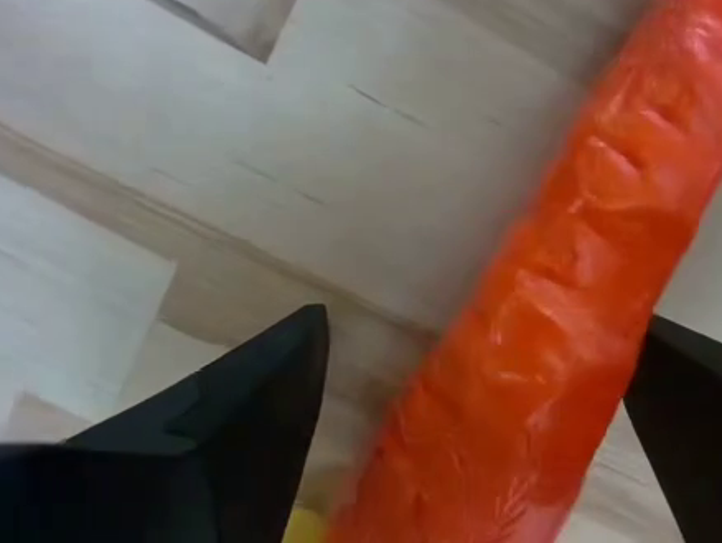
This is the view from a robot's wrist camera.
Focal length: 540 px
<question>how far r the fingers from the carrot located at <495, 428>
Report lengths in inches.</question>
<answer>1.3 inches.</answer>
